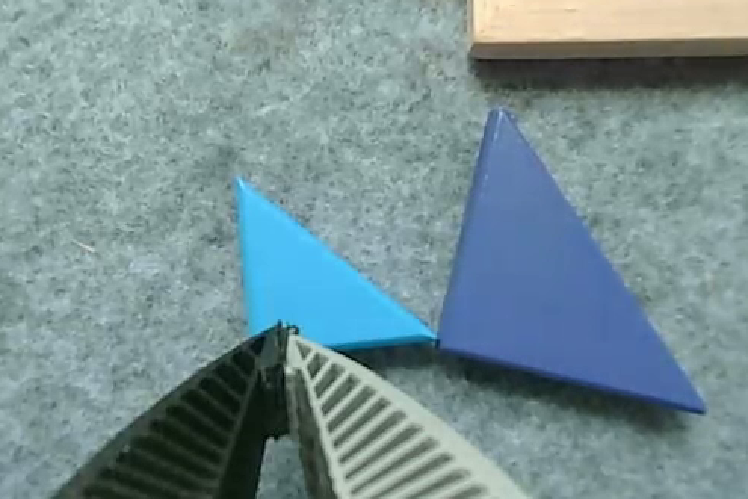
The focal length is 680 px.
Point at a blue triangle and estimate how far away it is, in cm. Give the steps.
Location: (538, 303)
Edge pixels: (463, 353), (604, 257)
Size in pixels = √((604 − 463)² + (353 − 257)²) = 171 px
Physical size ≈ 3.0 cm
Depth = focal length × physical size ÷ size in pixels = 680 × 3.0 ÷ 171 = 11.9 cm
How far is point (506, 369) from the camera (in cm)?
13.1
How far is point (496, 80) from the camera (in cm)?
13.5
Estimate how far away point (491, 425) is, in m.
0.130
